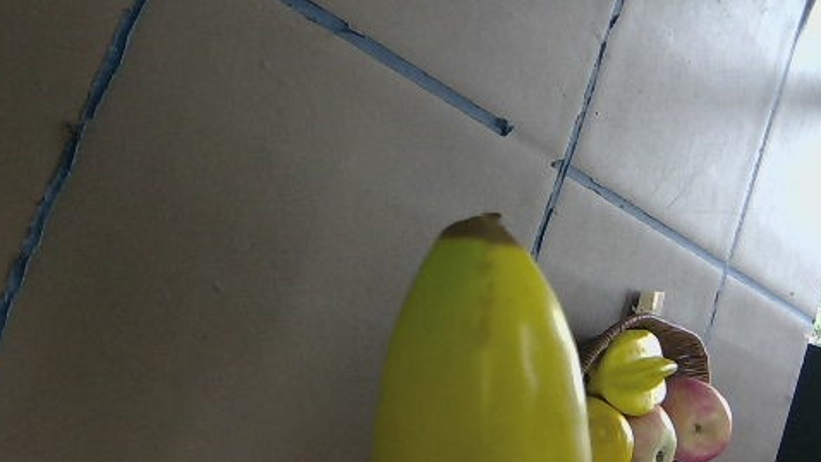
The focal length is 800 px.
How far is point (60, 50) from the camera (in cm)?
36.1
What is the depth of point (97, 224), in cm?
38.5
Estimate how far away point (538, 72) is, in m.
0.62
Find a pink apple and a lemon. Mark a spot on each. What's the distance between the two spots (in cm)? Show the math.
Pink apple: at (699, 411), depth ≈ 78.4 cm
Lemon: at (612, 433), depth ≈ 65.8 cm
Difference across the image ≈ 12.0 cm
Depth difference = 78.4 − 65.8 = 12.6 cm
Straight-line distance = √(difference across the image² + depth difference²) = √(12.0² + 12.6²) = 17.4 cm
